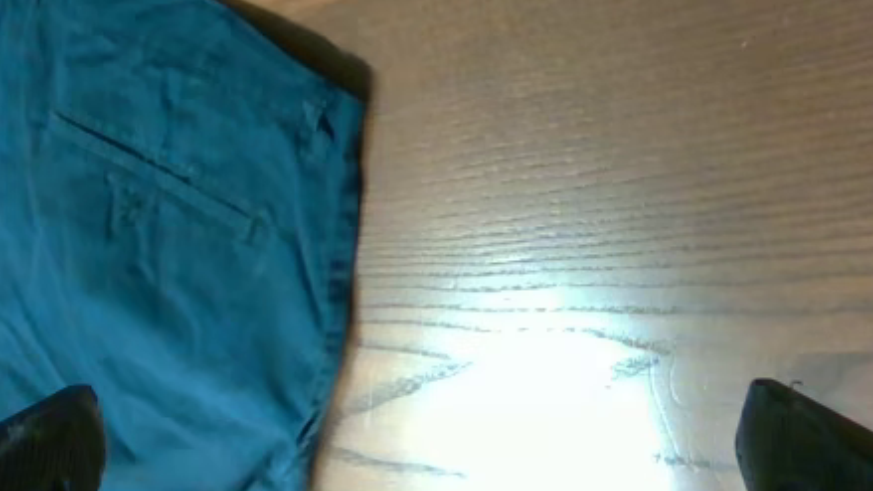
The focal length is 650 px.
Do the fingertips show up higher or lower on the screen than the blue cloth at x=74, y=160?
Lower
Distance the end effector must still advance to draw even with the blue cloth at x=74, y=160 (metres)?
0.271 metres
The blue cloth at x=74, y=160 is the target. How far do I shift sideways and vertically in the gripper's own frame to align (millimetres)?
Left by 198 millimetres, then down by 61 millimetres
